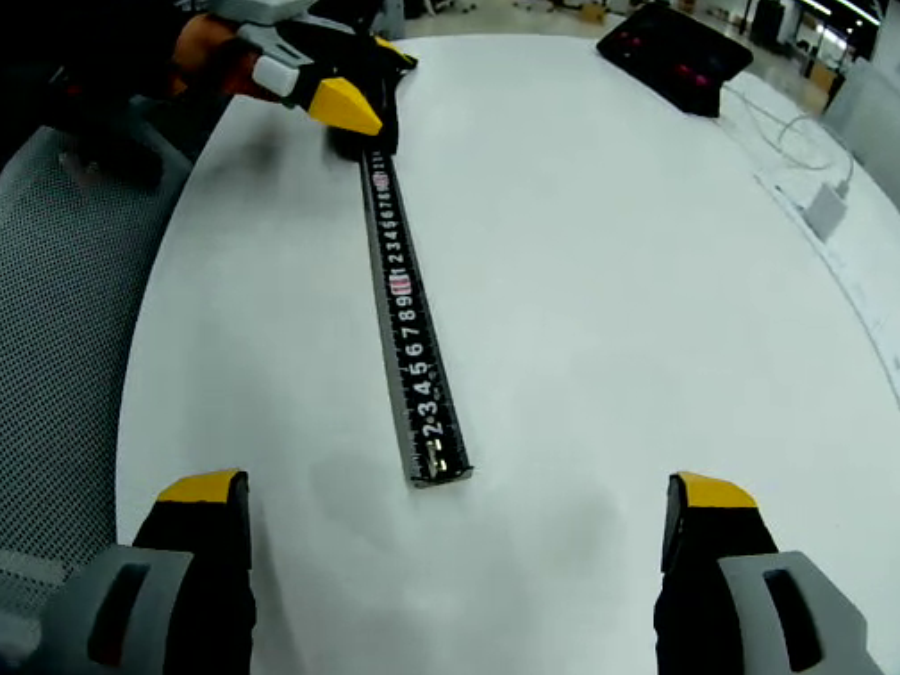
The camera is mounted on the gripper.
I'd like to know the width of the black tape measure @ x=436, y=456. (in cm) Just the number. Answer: 2.5
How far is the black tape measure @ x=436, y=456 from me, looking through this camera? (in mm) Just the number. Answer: 142
